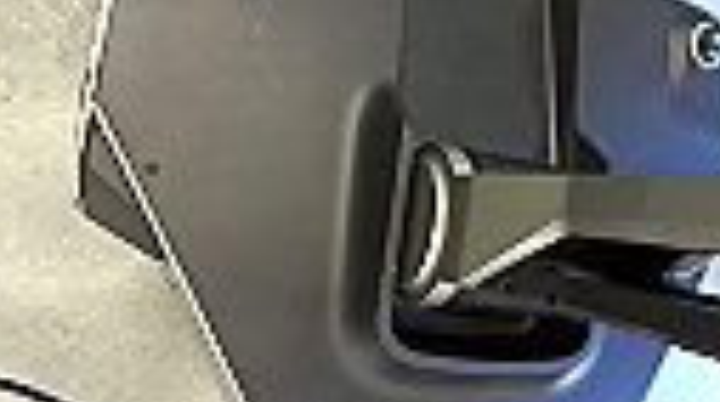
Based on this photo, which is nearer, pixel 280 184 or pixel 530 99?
pixel 280 184

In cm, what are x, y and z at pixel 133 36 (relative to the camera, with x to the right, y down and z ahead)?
(-16.4, -12.0, 39.1)

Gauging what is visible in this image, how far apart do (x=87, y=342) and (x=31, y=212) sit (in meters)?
0.173

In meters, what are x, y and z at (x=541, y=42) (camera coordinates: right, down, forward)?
(0.197, -0.172, 0.549)

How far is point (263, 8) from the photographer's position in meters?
0.419

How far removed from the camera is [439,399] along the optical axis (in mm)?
423

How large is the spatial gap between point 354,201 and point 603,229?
0.690 feet

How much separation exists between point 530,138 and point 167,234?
14.16 inches

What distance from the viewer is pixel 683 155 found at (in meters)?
0.550

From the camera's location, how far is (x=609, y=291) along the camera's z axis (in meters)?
0.243

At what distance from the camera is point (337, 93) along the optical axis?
0.426 meters

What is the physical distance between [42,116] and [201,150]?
368 mm

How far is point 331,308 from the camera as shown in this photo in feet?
1.321

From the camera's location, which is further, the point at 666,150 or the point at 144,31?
the point at 666,150

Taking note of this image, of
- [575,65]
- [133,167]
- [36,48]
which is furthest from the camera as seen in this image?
[36,48]

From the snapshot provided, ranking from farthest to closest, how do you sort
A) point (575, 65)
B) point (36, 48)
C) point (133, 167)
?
point (36, 48), point (575, 65), point (133, 167)

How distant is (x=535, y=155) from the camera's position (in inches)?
20.76

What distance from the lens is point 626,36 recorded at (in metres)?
0.537

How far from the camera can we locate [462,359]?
40.7cm

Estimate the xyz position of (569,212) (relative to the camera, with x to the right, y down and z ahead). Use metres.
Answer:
(0.113, 0.006, 0.270)

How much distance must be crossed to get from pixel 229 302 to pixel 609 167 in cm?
38.6

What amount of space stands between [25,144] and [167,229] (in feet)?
1.243

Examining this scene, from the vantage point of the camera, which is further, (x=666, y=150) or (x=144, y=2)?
(x=666, y=150)
